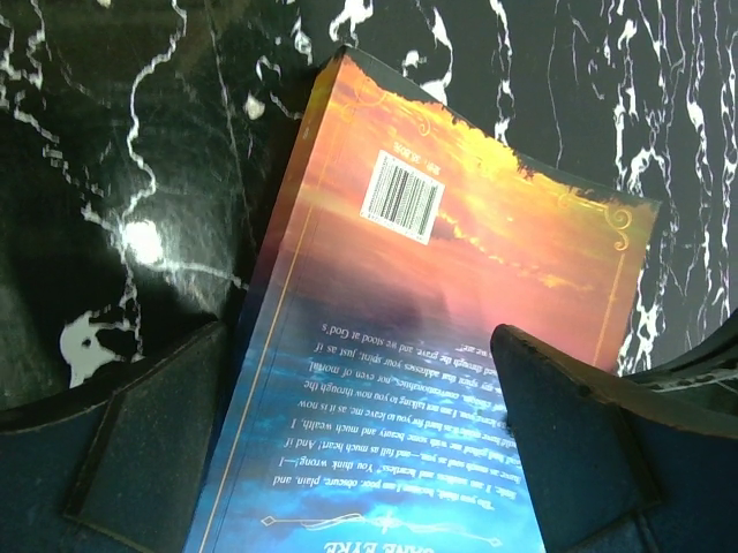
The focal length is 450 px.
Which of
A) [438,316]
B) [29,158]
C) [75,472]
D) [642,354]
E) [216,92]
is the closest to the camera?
[75,472]

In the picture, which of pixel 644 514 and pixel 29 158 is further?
pixel 29 158

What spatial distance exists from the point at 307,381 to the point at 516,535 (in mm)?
117

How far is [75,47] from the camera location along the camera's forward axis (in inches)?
4.78

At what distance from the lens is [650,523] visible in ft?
0.229

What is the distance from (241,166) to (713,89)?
35.9 centimetres

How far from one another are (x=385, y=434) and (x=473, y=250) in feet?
0.248

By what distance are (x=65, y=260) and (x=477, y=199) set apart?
0.137 m

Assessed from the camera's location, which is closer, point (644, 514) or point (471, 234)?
point (644, 514)

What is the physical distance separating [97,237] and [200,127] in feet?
0.150

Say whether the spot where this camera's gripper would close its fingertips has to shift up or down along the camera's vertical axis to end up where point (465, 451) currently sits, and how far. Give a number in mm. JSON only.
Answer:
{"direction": "down", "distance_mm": 47}

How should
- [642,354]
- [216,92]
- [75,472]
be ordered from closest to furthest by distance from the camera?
1. [75,472]
2. [216,92]
3. [642,354]

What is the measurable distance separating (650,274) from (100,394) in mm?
337

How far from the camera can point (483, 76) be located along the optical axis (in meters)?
0.204

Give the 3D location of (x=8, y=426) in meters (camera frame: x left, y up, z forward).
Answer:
(0.053, -0.021, 0.065)

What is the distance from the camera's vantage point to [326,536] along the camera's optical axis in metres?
0.155

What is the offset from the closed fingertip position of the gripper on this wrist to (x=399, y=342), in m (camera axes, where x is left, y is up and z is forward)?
(-0.012, -0.003, 0.010)

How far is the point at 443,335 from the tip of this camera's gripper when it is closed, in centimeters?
3.5

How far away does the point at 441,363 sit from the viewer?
169mm

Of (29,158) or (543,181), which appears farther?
(543,181)

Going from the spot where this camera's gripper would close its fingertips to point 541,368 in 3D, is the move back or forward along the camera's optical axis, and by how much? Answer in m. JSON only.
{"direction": "back", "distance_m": 0.040}

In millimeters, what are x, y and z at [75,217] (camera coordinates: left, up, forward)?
(84, 18, 127)

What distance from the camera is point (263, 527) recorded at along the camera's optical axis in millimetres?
143

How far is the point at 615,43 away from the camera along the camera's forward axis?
0.836 feet

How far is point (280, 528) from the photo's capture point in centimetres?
14.6

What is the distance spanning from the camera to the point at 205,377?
4.89 inches

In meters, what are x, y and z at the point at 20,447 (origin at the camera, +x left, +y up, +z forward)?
(0.046, -0.022, 0.058)
